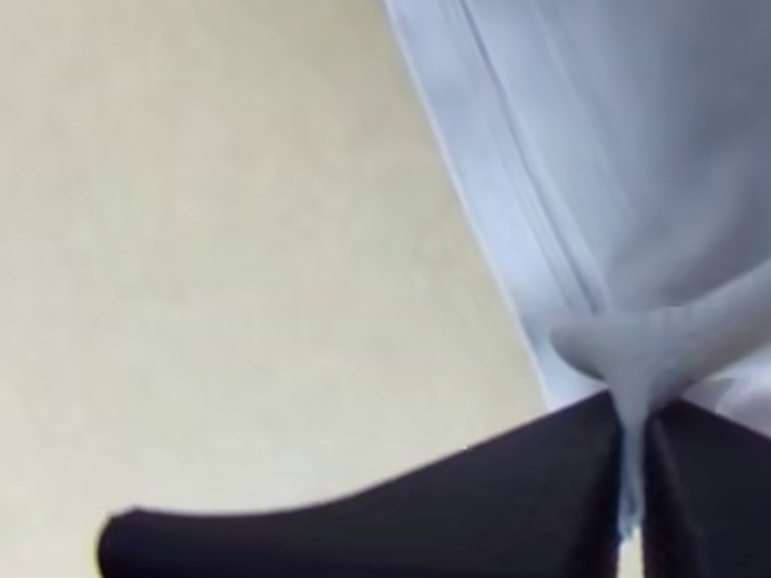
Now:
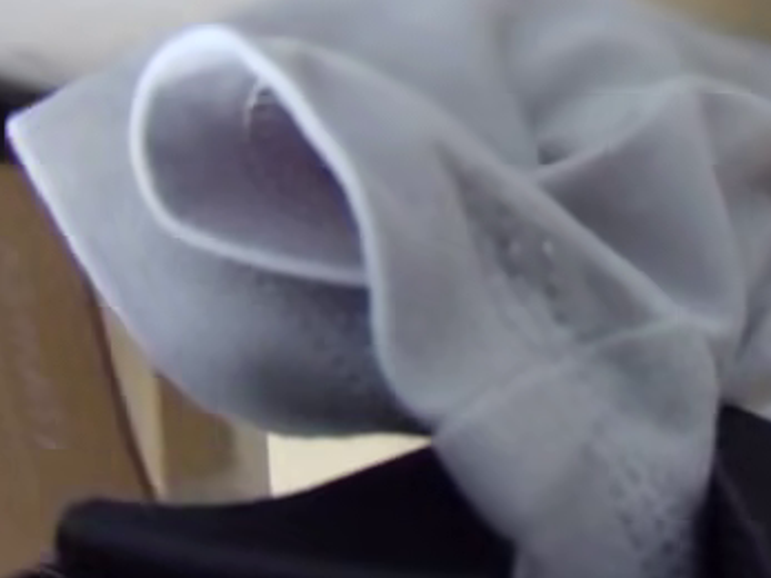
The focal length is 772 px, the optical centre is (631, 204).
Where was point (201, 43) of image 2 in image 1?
moved
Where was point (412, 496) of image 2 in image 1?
on the gripper
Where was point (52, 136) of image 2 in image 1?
moved
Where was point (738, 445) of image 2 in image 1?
on the gripper
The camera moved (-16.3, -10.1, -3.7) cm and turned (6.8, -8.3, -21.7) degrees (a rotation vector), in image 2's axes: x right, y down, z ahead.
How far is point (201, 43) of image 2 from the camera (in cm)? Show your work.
Match in image 1: it moved, so can't triangulate
Estimated depth ≈ 7.7 cm
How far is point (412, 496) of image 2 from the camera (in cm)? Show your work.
Match in image 1: it moves with the camera, so can't triangulate
Estimated depth ≈ 6.2 cm
